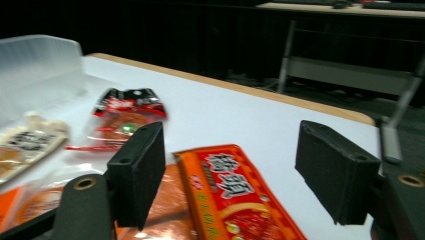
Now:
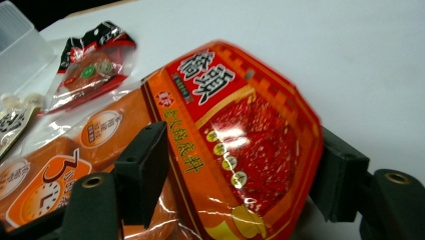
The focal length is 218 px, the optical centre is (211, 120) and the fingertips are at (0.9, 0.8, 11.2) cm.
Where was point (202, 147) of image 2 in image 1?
[224, 235]
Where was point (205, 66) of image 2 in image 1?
[230, 170]
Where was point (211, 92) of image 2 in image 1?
[233, 193]
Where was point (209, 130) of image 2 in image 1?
[230, 222]
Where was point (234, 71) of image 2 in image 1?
[252, 187]
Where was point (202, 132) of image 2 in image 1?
[224, 222]
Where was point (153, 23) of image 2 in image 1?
[185, 104]
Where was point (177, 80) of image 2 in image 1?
[205, 168]
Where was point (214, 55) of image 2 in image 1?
[238, 165]
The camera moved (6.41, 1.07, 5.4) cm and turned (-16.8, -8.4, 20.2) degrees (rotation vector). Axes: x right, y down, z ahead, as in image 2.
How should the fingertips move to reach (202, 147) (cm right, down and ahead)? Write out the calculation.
Same point in image 1: (224, 235)
Lens distortion: small
Corrected for the turn = (224, 235) rotated by (16.8, 8.4, -20.2) degrees = (279, 150)
Shift in x = 279 - 202 = 77 px
Pixels from centre = 279 - 211 = 68 px
Depth = (focal length · move right - pixels from centre · move ahead) / shift = (218 · 6.41 - 68 · 5.4) / 77 = (1397.38 - 367.2) / 77 = 1030.18 / 77 = 13.4 cm
Right of the camera = (x - centre x) · depth / focal length = (202 - 211) · 13.4 / 218 = -0.6 cm
Down from the camera = (y - centre y) · depth / focal length = (147 - 120) · 13.4 / 218 = 1.7 cm
Offset = (right, down, depth) - fingertips = (-0.6, 1.7, 13.4) - (0.9, 0.8, 11.2) = (-1.5, 0.9, 2.2) cm
Between the fingers? no
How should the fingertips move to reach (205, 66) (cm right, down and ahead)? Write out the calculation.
Same point in image 1: (230, 170)
Lens distortion: small
Corrected for the turn = (230, 170) rotated by (16.8, 8.4, -20.2) degrees = (267, 91)
Shift in x = 267 - 205 = 62 px
Pixels from centre = 267 - 211 = 56 px
Depth = (focal length · move right - pixels from centre · move ahead) / shift = (218 · 6.41 - 56 · 5.4) / 62 = (1397.38 - 302.4) / 62 = 1094.98 / 62 = 17.7 cm
Right of the camera = (x - centre x) · depth / focal length = (205 - 211) · 17.7 / 218 = -0.5 cm
Down from the camera = (y - centre y) · depth / focal length = (66 - 120) · 17.7 / 218 = -4.4 cm
Offset = (right, down, depth) - fingertips = (-0.5, -4.4, 17.7) - (0.9, 0.8, 11.2) = (-1.4, -5.2, 6.5) cm
Between the fingers? no
